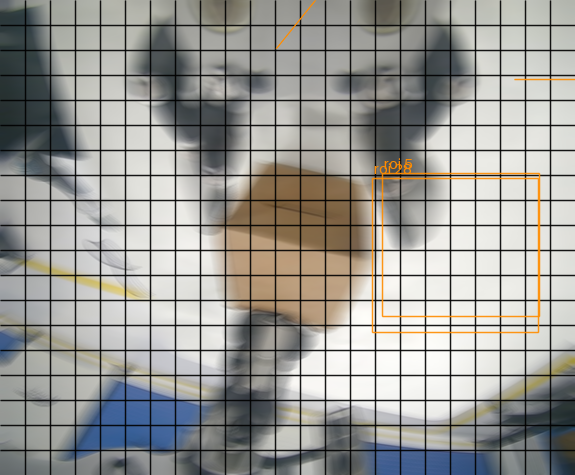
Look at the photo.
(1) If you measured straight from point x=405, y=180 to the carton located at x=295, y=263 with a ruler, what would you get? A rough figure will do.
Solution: Around 7 cm.
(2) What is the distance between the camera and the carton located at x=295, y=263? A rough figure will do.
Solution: The camera is 12 cm from the carton located at x=295, y=263.
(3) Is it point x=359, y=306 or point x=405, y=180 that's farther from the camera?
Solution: Point x=359, y=306 is the farther one.
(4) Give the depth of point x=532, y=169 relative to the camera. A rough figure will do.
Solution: Roughly 14 cm from the viewpoint.
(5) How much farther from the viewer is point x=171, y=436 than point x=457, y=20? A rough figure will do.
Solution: Approximately 202 cm.
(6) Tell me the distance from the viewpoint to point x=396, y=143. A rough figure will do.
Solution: Depth: 7 cm.
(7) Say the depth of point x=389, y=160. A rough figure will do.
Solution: The camera is 8 cm from point x=389, y=160.
